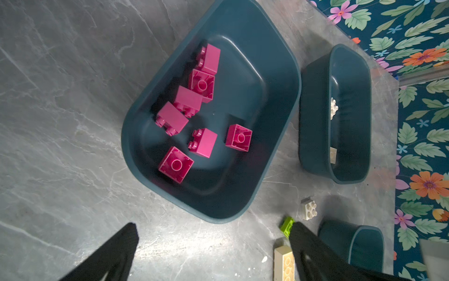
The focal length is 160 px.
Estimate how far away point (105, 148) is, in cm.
18.1
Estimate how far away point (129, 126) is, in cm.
13.6
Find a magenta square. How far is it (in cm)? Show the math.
Position in the image: (175, 165)
Edges: (168, 176), (183, 153)
Size in the image = √((183 - 168)² + (176 - 153)²) = 27 px
Real size ≈ 3.2 cm
Depth = focal length · real size / size in the image = 160 · 3.2 / 27 = 19.0 cm
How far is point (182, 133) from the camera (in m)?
0.217
